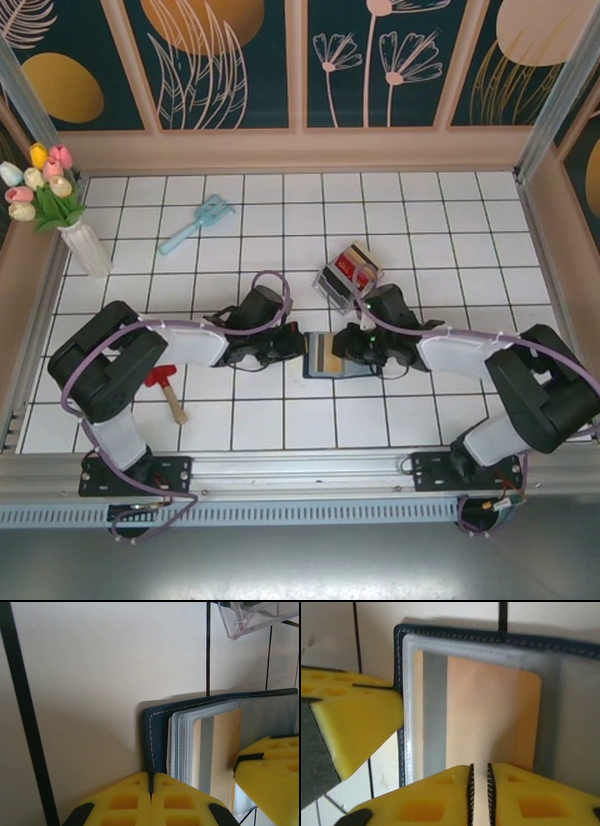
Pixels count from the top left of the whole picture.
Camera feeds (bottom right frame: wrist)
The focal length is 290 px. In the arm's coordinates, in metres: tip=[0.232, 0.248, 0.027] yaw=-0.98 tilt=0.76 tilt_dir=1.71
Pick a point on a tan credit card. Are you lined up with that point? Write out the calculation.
Tan credit card: at (490, 714)
Spot straight below the gripper: (509, 761)
Error right in the image ~ -0.008 m
Error up in the image ~ 0.017 m
Image right, in the arm's axes = (cos(yaw), sin(yaw)) = (cos(-0.98), sin(-0.98)) = (0.557, -0.830)
Image up, in the arm's axes = (-sin(yaw), cos(yaw)) = (0.830, 0.557)
Move = error right * image right + error up * image up = -0.008 * (0.557, -0.830) + 0.017 * (0.830, 0.557) = (0.010, 0.016) m
Goal = tip + move = (0.232, 0.248) + (0.010, 0.016) = (0.242, 0.264) m
Length of the move = sqrt(0.010**2 + 0.016**2) = 0.019 m
Lined up (within 0.02 m)? 0.019 < 0.02, so yes
